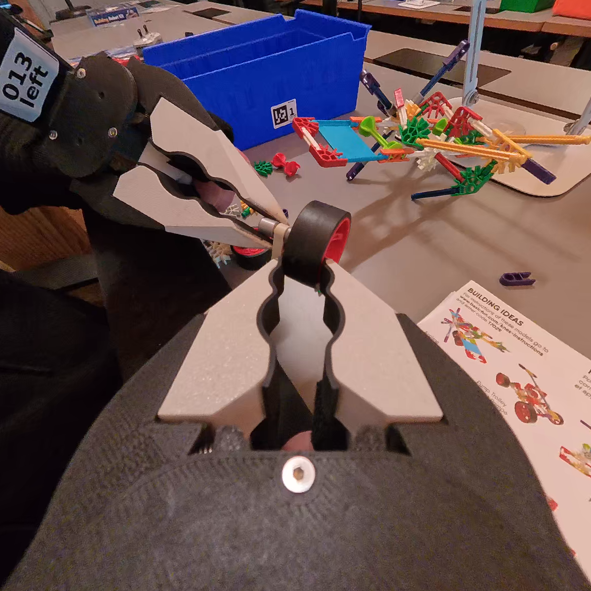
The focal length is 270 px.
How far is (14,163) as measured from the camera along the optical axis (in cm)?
27.6

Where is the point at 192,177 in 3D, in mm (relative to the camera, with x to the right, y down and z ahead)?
(-72, -83, 191)

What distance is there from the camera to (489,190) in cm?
29.0

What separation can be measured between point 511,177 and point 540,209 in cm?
5.3

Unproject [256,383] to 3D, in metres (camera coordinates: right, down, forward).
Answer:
(-0.010, 0.022, 0.071)

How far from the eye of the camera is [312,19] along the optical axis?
439mm

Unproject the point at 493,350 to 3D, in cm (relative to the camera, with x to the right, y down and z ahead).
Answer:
(12.9, 3.6, 17.6)

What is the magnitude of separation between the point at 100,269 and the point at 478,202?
39.0cm

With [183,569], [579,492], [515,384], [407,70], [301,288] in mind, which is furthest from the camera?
[407,70]

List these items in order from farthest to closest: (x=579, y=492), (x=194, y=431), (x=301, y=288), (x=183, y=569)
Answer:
(x=301, y=288), (x=579, y=492), (x=194, y=431), (x=183, y=569)

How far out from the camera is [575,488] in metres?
0.132

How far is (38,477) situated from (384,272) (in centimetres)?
29.7

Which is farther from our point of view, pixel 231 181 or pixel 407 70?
pixel 407 70

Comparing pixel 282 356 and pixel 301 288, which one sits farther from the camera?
pixel 301 288

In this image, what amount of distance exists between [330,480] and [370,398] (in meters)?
0.023

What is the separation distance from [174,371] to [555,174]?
41.2 centimetres

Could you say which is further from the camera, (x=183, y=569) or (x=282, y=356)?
(x=282, y=356)

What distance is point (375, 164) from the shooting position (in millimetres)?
345

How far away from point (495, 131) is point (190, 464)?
0.290m

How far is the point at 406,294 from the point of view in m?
0.229

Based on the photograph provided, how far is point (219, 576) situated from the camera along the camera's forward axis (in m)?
0.040

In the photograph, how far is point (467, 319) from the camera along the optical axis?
0.190 metres

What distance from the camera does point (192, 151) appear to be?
0.500 ft
